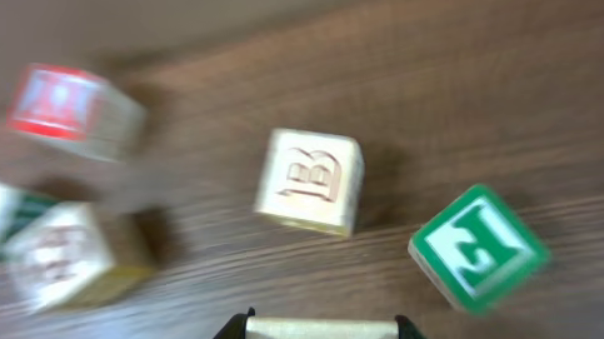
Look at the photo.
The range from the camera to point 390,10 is 189 millimeters.
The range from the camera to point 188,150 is 190 millimeters.
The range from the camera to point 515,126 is 162 millimeters.
